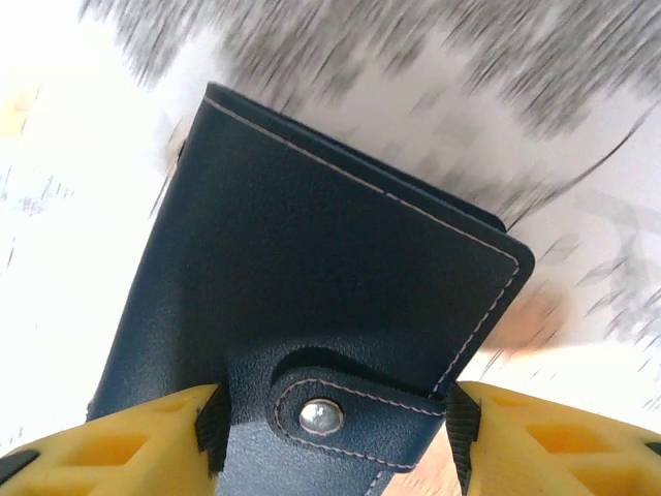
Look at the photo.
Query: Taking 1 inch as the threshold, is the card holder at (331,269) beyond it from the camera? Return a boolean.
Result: true
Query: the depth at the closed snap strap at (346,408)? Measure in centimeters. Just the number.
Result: 8.8
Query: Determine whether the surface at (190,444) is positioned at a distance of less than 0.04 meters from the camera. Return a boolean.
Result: false
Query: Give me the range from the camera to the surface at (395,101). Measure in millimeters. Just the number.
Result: 92
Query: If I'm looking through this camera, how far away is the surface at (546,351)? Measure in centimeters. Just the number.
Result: 10.6
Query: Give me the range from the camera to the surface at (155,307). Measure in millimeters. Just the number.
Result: 86
